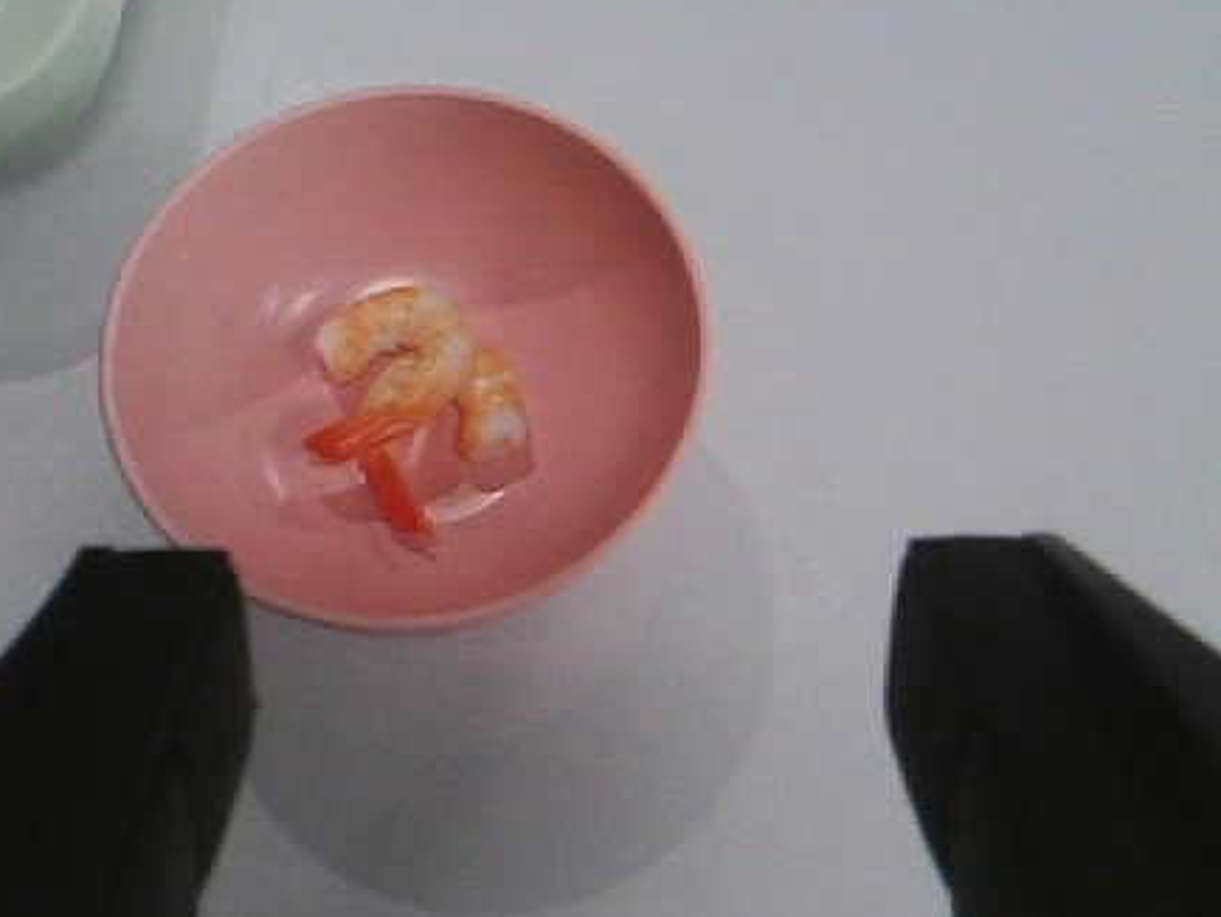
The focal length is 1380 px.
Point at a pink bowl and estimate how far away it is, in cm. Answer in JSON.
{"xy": [476, 198], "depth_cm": 35.5}
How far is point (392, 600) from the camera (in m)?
0.314
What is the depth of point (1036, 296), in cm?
38.3
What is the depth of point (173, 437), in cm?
31.5
